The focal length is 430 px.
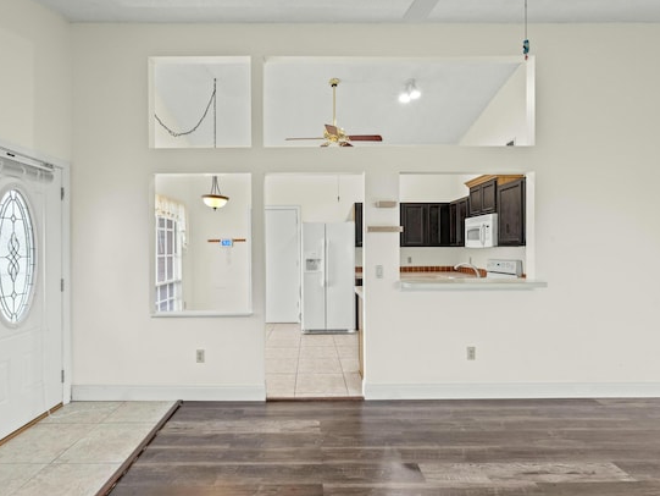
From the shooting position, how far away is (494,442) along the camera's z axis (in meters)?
2.85

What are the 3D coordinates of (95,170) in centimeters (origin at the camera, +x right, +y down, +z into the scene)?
(-193, -64, 349)

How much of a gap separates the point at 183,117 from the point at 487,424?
523 centimetres

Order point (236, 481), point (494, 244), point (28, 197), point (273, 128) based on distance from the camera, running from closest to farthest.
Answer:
point (236, 481) → point (28, 197) → point (494, 244) → point (273, 128)

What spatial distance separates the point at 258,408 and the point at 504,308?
2177 mm

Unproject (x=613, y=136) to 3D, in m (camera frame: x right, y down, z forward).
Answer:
(2.33, -0.92, 3.66)

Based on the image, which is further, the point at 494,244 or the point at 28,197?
the point at 494,244

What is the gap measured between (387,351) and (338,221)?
12.3ft

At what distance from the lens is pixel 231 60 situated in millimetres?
3570

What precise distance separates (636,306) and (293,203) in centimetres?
495

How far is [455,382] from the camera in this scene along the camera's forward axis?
3.63 m

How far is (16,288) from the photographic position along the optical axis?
9.68 feet

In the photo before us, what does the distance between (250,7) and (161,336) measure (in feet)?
8.85

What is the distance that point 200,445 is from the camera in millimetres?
2768

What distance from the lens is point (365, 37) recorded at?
3588mm

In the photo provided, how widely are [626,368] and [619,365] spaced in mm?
64

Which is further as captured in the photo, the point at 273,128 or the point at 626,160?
the point at 273,128

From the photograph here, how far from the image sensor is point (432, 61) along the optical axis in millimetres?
3630

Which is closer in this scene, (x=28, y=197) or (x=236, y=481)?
(x=236, y=481)

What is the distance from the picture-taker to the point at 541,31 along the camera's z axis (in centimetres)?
364

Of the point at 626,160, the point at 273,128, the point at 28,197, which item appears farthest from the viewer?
the point at 273,128

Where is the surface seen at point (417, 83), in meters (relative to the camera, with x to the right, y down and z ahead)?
(1.09, -2.05, 5.45)

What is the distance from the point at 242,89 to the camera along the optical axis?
5.36m
